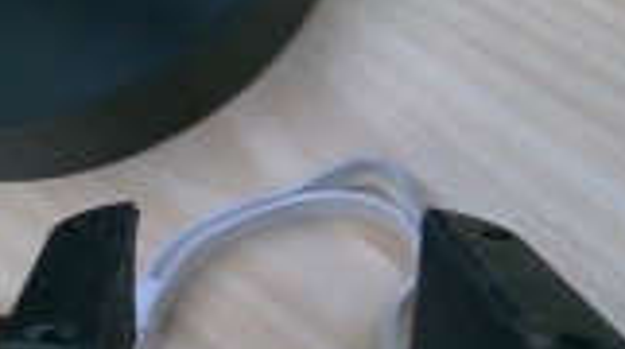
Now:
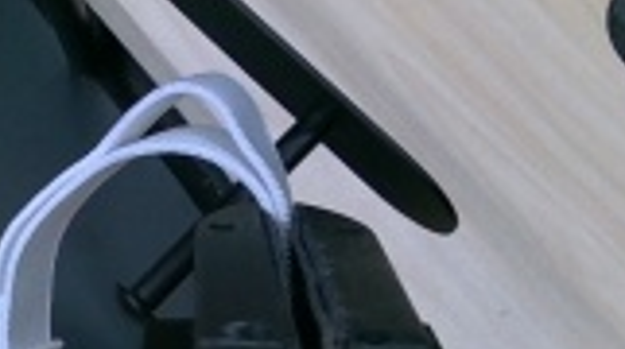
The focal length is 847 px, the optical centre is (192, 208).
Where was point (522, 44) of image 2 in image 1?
out of view
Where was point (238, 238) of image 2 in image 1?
on the gripper
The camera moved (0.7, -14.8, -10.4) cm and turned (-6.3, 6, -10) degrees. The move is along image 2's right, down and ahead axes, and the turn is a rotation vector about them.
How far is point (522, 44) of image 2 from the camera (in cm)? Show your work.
Same point in image 1: out of view, so can't triangulate
Depth: about 32.5 cm
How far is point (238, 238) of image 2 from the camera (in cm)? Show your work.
Same point in image 1: it moves with the camera, so can't triangulate
Depth: about 9.7 cm
